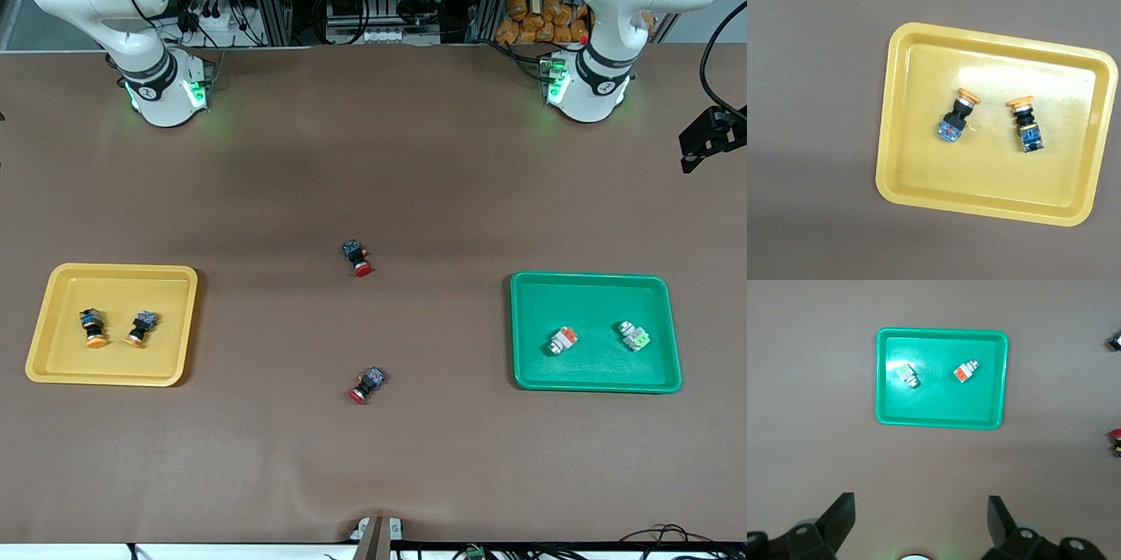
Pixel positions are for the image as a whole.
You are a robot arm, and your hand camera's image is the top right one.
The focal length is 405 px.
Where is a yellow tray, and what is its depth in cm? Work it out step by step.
Pixel: (993, 183)
Edges: (881, 109), (1105, 142)
Apparent size = √((1105 - 881)² + (142 - 109)²) = 226 px
True size ≈ 33.9 cm
Depth = focal length · true size / apparent size = 405 · 33.9 / 226 = 60.8 cm
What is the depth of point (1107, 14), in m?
0.590
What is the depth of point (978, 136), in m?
0.626
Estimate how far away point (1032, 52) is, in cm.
59.0
